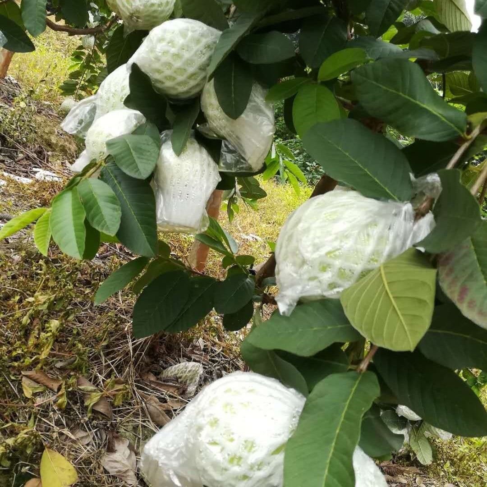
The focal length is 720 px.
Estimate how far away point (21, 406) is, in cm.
104.1
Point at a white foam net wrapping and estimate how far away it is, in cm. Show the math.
Pixel: (340, 243)
Edge pixels: (275, 275), (411, 209)
Span in the image = sqrt((411 - 275)^2 + (275 - 209)^2) = 151 px
Physical span: about 13.7 cm
Distance = focal length * physical span / span in the image = 720 * 13.7 / 151 = 65.3 cm
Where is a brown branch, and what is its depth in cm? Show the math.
Pixel: (271, 261)
Edge pixels: (256, 284), (330, 177)
Span in the image = sqrt((330 - 256)^2 + (284 - 177)^2) = 130 px
Physical span: about 16.7 cm
Distance = focal length * physical span / span in the image = 720 * 16.7 / 130 = 92.5 cm
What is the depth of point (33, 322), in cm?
117.7
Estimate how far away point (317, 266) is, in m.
0.651
